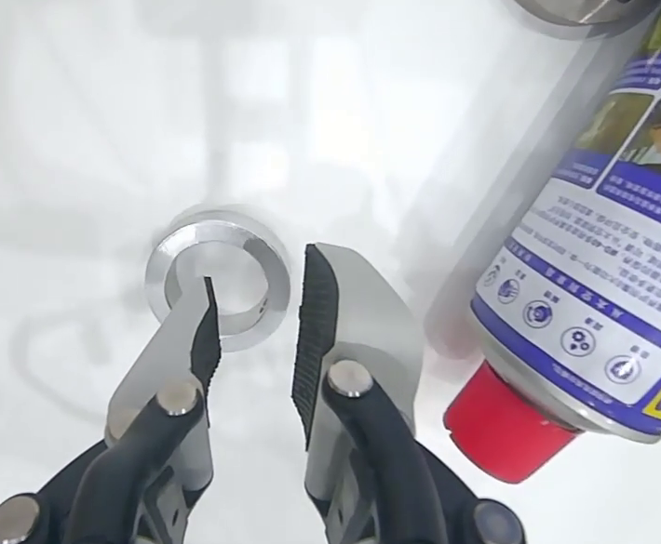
distance from camera to the point at (374, 165) in millimeters? Roughly is fine. Format: JSON
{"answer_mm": 151}
Tell me how far into the scene the point at (460, 536) sits, measured from the camera. Report lengths in millimeters. Roughly is fine. Format: JSON
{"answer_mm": 71}
How far into the scene is the point at (48, 510), counting from the camera in millimeters? Roughly is fine. Format: JSON
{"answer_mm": 65}
Please tell me whether the point at (627, 486) or the point at (376, 397) is farther from the camera. Format: JSON
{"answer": "point at (627, 486)"}
